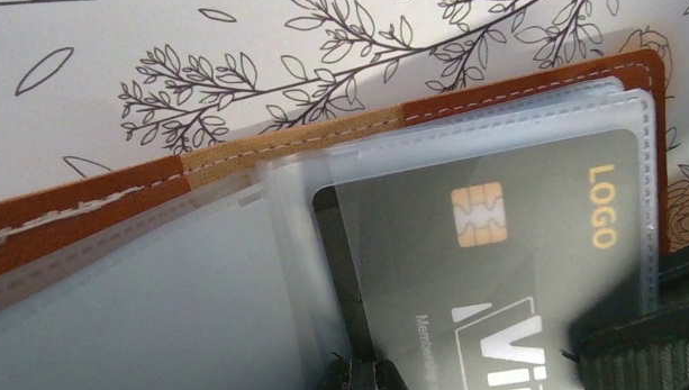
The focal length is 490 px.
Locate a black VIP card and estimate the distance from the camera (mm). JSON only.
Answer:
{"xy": [506, 279], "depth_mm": 87}

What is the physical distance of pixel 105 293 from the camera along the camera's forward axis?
0.248ft

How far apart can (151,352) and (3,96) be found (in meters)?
0.046

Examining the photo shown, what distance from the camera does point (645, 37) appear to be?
103 mm

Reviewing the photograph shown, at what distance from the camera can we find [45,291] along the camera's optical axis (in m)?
0.073

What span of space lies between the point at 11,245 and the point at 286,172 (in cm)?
4.4

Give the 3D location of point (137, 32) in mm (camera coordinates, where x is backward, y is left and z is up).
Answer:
(-79, 33, 26)

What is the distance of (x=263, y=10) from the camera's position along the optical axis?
0.083 metres

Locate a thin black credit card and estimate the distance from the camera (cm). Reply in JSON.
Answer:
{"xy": [337, 268], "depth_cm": 8.7}

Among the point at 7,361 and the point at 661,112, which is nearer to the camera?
the point at 7,361

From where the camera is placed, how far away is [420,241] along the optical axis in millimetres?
85

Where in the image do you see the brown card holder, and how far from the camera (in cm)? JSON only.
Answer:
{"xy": [23, 228], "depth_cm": 7.7}

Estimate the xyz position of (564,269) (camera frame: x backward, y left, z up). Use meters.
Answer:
(-0.086, -0.040, -0.013)

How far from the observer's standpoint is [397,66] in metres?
0.090

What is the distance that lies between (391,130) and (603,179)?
0.120 ft

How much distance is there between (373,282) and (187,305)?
0.032 meters

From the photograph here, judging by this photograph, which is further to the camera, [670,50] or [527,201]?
[670,50]

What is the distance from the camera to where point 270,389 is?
89 mm

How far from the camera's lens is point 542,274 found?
0.284ft
